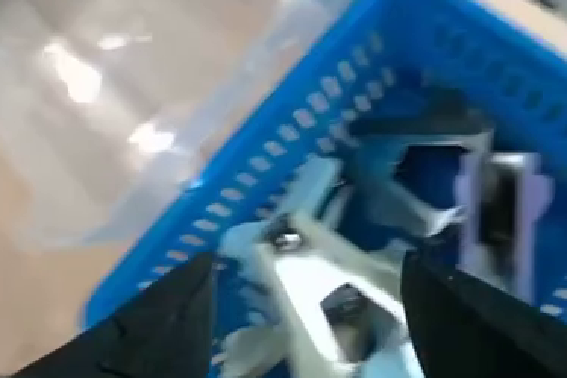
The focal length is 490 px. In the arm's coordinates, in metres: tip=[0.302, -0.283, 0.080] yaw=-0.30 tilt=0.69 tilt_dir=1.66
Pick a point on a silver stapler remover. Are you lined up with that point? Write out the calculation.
Silver stapler remover: at (310, 290)
Where the gripper would land if lowered vertically: (348, 282)
Error right in the image ≈ -0.012 m
Error up in the image ≈ -0.003 m
Image right, in the arm's axes = (cos(yaw), sin(yaw)) = (cos(-0.30), sin(-0.30)) = (0.955, -0.296)
Image up, in the arm's axes = (-sin(yaw), cos(yaw)) = (0.296, 0.955)
Move = error right × image right + error up × image up = -0.012 × (0.955, -0.296) + (-0.003) × (0.296, 0.955) = (-0.012, 0.001) m
Target = tip + move = (0.302, -0.283) + (-0.012, 0.001) = (0.290, -0.282) m
Length of the move = √((-0.012)² + 0.001²) = 0.012 m
Lined up (within 0.02 m)? 0.012 < 0.02, so yes
